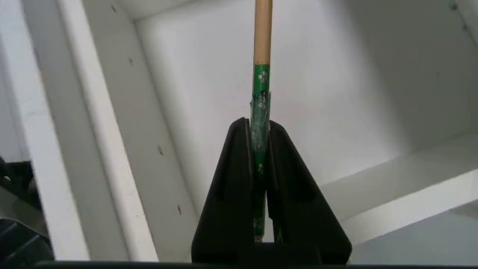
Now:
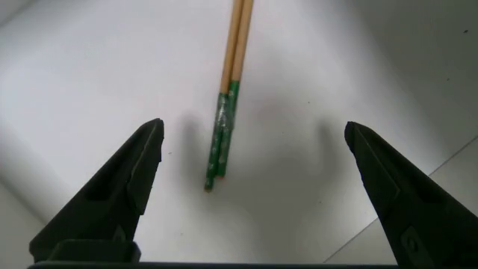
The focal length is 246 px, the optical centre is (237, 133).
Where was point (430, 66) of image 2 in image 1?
[411, 90]
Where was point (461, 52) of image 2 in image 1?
[434, 87]
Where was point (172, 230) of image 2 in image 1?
[222, 132]
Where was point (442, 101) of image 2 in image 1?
[415, 113]
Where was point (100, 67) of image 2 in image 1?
[219, 34]
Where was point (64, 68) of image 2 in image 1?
[202, 30]
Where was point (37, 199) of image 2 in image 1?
[160, 88]
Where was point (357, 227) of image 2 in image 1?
[338, 175]
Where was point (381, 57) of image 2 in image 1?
[378, 75]
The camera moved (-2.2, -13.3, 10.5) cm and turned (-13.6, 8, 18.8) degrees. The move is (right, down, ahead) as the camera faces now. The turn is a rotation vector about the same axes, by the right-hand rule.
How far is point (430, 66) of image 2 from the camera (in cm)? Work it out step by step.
Same point in image 1: (411, 90)
Lens distortion: small
Corrected for the turn = (411, 90) rotated by (13.6, -8, -18.8) degrees = (346, -18)
Shift in x = 346 - 430 = -84 px
Pixels from centre = 346 - 237 = 109 px
Depth = (focal length * move right - pixels from centre * move ahead) / shift = (246 * (-2.2) - 109 * 10.5) / (-84) = (-541.2 - 1144.5) / (-84) = -1685.7 / (-84) = 20.1 cm
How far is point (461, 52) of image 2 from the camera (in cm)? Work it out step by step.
Same point in image 1: (434, 87)
Lens distortion: small
Corrected for the turn = (434, 87) rotated by (13.6, -8, -18.8) degrees = (366, -27)
Shift in x = 366 - 461 = -95 px
Pixels from centre = 366 - 237 = 129 px
Depth = (focal length * move right - pixels from centre * move ahead) / shift = (246 * (-2.2) - 129 * 10.5) / (-95) = (-541.2 - 1354.5) / (-95) = -1895.7 / (-95) = 20.0 cm
